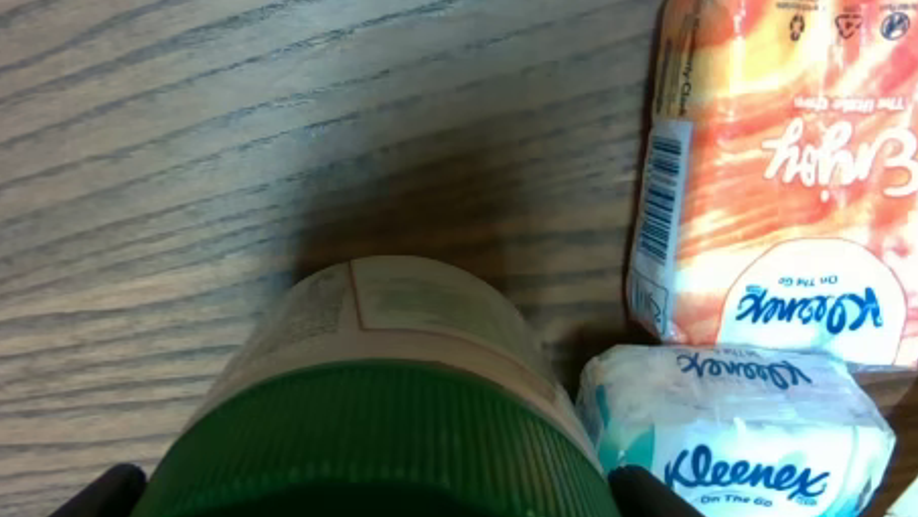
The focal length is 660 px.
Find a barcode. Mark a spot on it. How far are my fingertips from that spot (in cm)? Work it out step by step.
Where the fingertips would meet: pixel (382, 502), depth ≈ 9.5 cm
Barcode: pixel (661, 195), depth ≈ 13.6 cm
Ahead = object depth - fingertip depth = 13.6 - 9.5 = 4.1 cm
Right of the fingertips ≈ 5.8 cm
Down from the fingertips ≈ -4.8 cm
Distance = √(ahead² + right² + down²) = √(4.1² + 5.8² + (-4.8)²) = 8.6 cm
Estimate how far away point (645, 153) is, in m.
0.15
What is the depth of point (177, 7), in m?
0.14
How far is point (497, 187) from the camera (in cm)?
15.1
